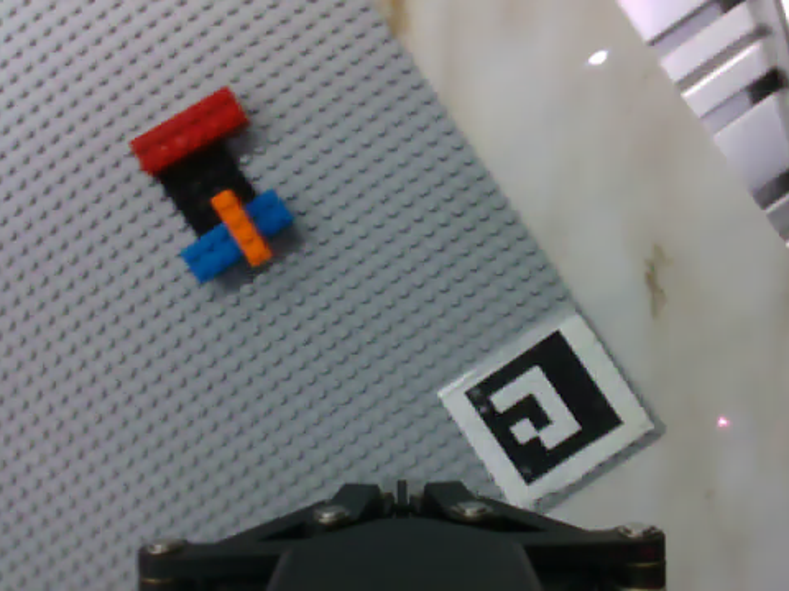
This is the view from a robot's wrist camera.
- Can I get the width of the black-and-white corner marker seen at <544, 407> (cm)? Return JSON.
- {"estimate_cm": 7.1}
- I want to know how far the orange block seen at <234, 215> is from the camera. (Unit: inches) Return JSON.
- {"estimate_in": 12.4}
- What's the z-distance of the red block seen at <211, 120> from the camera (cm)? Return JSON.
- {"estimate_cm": 31.6}
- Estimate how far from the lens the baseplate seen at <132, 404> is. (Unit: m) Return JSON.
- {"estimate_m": 0.332}
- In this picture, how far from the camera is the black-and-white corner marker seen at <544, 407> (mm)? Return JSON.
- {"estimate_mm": 327}
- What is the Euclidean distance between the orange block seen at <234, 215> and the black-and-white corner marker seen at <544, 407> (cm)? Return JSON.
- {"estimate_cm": 15.8}
